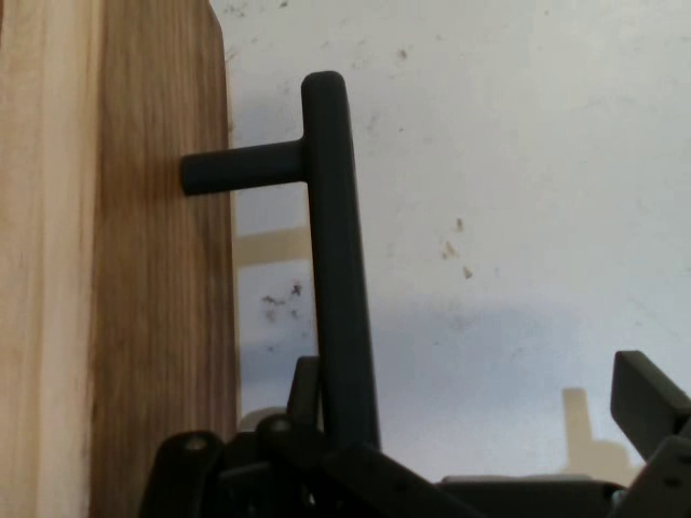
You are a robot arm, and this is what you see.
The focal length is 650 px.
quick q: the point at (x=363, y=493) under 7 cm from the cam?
No
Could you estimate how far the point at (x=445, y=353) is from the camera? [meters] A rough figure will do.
0.25 m
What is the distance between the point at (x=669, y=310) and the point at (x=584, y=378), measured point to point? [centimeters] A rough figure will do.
4 cm
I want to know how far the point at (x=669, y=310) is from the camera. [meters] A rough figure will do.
0.24 m
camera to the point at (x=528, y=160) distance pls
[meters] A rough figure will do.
0.27 m
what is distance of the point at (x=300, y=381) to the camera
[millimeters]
164 mm
